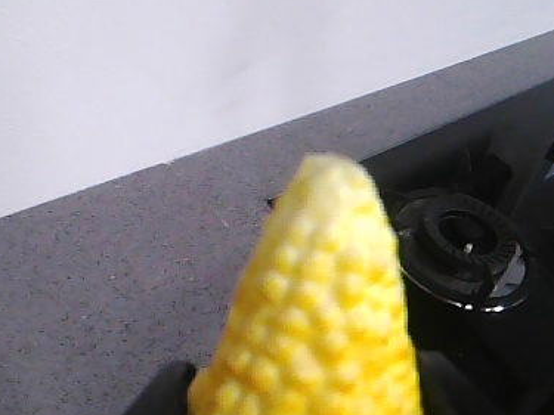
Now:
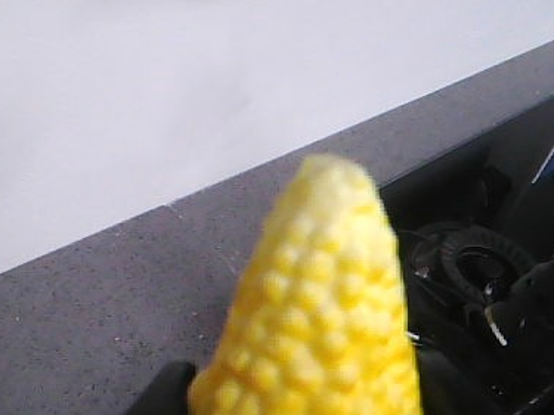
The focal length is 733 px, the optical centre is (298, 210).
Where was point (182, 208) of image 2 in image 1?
[180, 167]
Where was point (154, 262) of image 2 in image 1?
[151, 212]
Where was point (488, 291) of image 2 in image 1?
[467, 250]
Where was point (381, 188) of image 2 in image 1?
[372, 156]
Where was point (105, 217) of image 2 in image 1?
[107, 170]
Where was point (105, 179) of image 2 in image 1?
[107, 131]
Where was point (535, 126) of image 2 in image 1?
[529, 107]
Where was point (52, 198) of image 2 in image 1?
[57, 145]
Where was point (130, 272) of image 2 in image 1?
[128, 220]
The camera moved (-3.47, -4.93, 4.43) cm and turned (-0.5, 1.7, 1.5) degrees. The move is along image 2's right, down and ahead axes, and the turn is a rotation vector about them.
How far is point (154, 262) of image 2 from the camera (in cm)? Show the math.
Same point in image 1: (151, 212)
Lens distortion: small
Without the rotation = (151, 212) rotated by (0.5, -1.7, -1.5) degrees = (128, 210)
Shift in y = 210 − 262 = -52 px
Pixels from centre = 210 − 210 = 0 px
Depth = (focal length × move down − pixels from centre × move ahead) ÷ shift = (733 × (-4.93) − 0 × 4.43) ÷ (-52) = (-3613.69 − 0) ÷ (-52) = -3613.69 ÷ (-52) = 69.5 cm
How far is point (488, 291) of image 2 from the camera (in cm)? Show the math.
Same point in image 1: (467, 250)
Lens distortion: small
Without the rotation = (467, 250) rotated by (0.5, -1.7, -1.5) degrees = (445, 239)
Shift in y = 239 − 291 = -52 px
Pixels from centre = 239 − 210 = 29 px
Depth = (focal length × move down − pixels from centre × move ahead) ÷ shift = (733 × (-4.93) − 29 × 4.43) ÷ (-52) = (-3613.69 − 128.47) ÷ (-52) = -3742.16 ÷ (-52) = 72.0 cm
